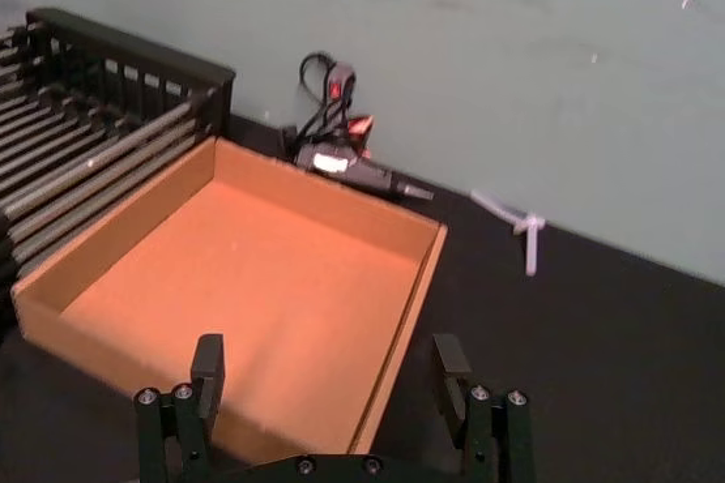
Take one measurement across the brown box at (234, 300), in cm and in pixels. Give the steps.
True span ≈ 20.1 cm
Endpoints: (75, 239), (400, 363)
Span in pixels = √((400 - 75)² + (363 - 239)²) = 348 px
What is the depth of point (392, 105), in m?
0.472
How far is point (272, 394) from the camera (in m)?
0.287
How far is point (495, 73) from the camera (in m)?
0.420
